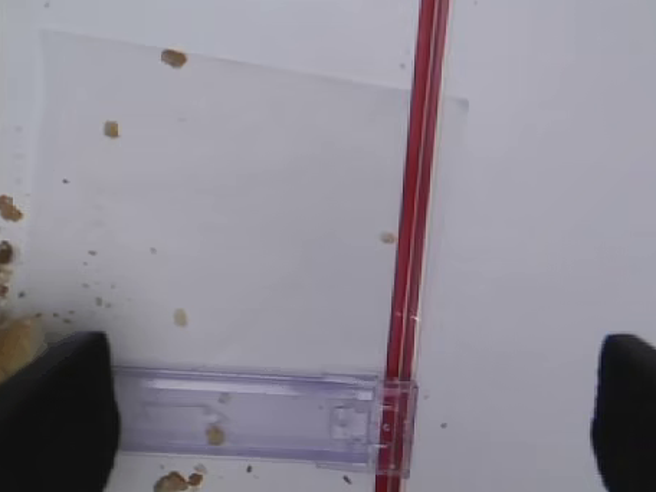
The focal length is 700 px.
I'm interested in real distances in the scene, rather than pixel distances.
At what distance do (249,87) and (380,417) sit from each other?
0.139 meters

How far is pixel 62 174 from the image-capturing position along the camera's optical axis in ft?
0.865

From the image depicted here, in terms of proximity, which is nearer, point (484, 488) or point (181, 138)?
point (181, 138)

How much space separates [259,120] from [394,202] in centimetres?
5.9

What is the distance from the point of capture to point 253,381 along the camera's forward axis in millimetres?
281

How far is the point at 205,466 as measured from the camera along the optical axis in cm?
28.9

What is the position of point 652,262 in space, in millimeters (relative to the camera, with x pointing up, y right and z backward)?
(-6, 126, -270)

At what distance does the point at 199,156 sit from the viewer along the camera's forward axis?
0.262 m

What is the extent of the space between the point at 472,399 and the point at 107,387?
192 mm

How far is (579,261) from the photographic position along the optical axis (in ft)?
0.887

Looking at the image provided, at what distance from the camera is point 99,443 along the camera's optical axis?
11.7 cm

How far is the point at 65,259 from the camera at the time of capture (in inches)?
10.65

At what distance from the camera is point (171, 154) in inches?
10.31

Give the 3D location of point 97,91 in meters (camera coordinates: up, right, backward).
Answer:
(0.056, -0.084, -0.257)

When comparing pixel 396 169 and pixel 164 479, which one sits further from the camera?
pixel 164 479

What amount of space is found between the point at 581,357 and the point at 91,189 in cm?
20.0

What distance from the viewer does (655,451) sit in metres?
0.099

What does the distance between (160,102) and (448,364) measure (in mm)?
149

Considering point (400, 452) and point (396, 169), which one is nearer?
point (396, 169)

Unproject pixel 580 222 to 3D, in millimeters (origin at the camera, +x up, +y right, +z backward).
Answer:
(9, 97, -267)

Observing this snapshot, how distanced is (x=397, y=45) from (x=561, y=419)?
0.529 ft
